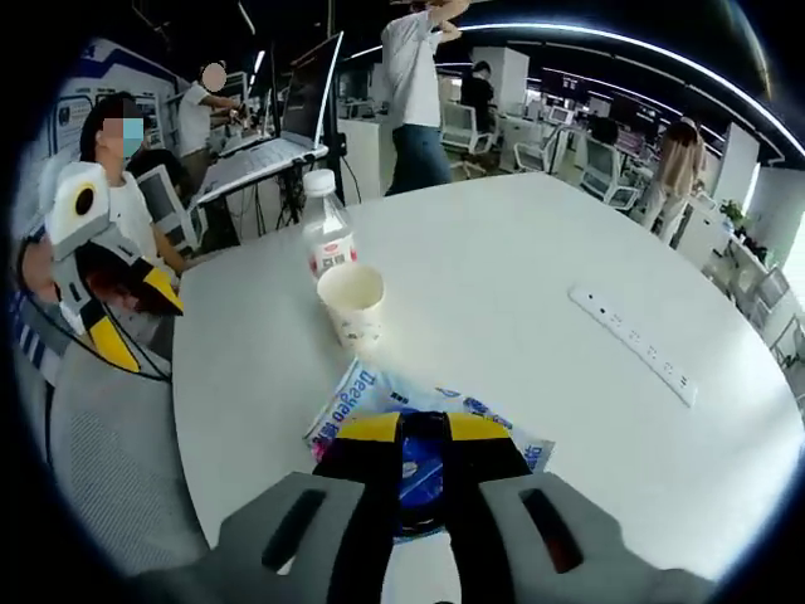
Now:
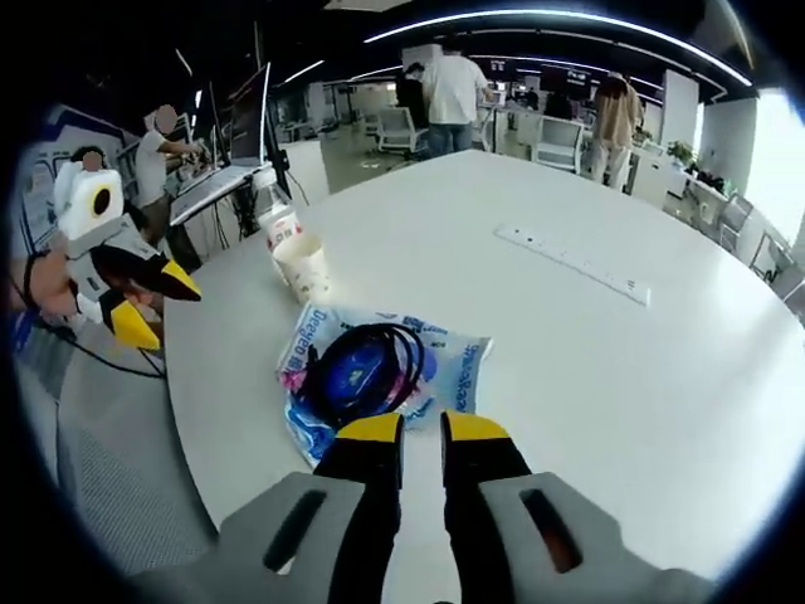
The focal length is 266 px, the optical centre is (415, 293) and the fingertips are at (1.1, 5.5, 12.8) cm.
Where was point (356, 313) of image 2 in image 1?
[412, 383]
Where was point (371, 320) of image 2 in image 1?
[429, 397]
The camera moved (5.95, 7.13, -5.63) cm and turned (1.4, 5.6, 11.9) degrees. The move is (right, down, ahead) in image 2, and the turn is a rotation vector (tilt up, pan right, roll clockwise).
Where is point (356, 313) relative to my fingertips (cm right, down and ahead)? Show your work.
Match in image 1: (412, 383)
Lens distortion: small
Without the rotation = (412, 383) rotated by (-1.4, -5.6, -11.9) degrees = (406, 392)
Shift in y = 392 - 313 = 79 px
Pixels from centre = 392 - 293 = 99 px
Depth = (focal length · move down - pixels from centre · move ahead) / shift = (266 · 7.13 - 99 · (-5.63)) / 79 = (1896.58 - (-557.37)) / 79 = 2453.95 / 79 = 31.1 cm
Right of the camera = (x - centre x) · depth / focal length = (356 - 415) · 31.1 / 266 = -6.9 cm
Down from the camera = (y - centre y) · depth / focal length = (313 - 293) · 31.1 / 266 = 2.3 cm
Offset = (right, down, depth) - fingertips = (-6.9, 2.3, 31.1) - (1.1, 5.5, 12.8) = (-8.0, -3.2, 18.3) cm
Would the fingertips close on that exact spot? no
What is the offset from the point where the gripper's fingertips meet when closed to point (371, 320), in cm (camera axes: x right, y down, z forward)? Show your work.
Match in image 1: (429, 397)
Lens distortion: small
Without the rotation = (429, 397) rotated by (-1.4, -5.6, -11.9) degrees = (425, 402)
Shift in y = 402 - 320 = 82 px
Pixels from centre = 402 - 293 = 109 px
Depth = (focal length · move down - pixels from centre · move ahead) / shift = (266 · 7.13 - 109 · (-5.63)) / 82 = (1896.58 - (-613.67)) / 82 = 2510.25 / 82 = 30.6 cm
Right of the camera = (x - centre x) · depth / focal length = (371 - 415) · 30.6 / 266 = -5.1 cm
Down from the camera = (y - centre y) · depth / focal length = (320 - 293) · 30.6 / 266 = 3.1 cm
Offset = (right, down, depth) - fingertips = (-5.1, 3.1, 30.6) - (1.1, 5.5, 12.8) = (-6.2, -2.4, 17.8) cm
Would the fingertips close on that exact spot? no
